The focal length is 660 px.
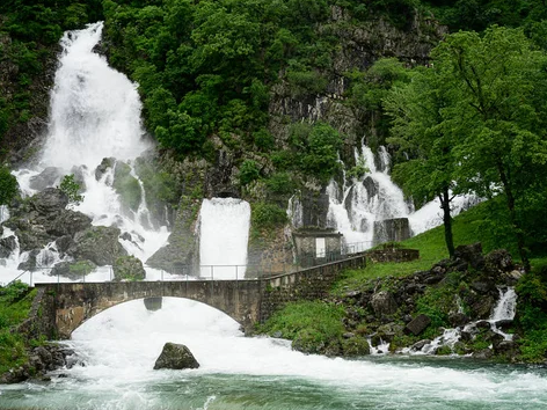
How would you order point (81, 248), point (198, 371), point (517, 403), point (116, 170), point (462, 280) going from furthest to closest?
1. point (116, 170)
2. point (81, 248)
3. point (462, 280)
4. point (198, 371)
5. point (517, 403)

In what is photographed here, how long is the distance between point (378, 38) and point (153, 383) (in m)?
52.5

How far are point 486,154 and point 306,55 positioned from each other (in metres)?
36.7

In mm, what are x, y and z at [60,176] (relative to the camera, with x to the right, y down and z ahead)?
(-18607, -2484, 57417)

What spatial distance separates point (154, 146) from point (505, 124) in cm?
3814

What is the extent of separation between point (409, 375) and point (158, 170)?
38242 mm

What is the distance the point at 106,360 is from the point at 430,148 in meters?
21.4

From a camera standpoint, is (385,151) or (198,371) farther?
(385,151)

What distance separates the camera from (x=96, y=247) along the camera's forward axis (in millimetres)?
46800

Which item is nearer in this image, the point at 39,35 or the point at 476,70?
the point at 476,70

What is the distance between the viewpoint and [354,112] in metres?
61.3

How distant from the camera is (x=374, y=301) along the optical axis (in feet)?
114

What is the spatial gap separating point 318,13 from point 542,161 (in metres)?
44.2

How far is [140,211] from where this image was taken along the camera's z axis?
181 feet

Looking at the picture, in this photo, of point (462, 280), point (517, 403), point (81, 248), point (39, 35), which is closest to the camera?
point (517, 403)

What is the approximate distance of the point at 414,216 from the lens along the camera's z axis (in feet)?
176

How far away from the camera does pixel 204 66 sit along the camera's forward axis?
6329cm

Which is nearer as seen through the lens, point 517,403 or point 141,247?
point 517,403

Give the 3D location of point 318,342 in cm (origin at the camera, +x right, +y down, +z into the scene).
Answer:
(212, 654, 3130)

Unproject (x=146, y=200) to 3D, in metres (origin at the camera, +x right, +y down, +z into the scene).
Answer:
(-10.77, -0.34, 55.74)

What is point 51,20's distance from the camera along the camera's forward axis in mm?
70332

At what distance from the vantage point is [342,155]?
190ft

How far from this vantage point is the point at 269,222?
51.0 m
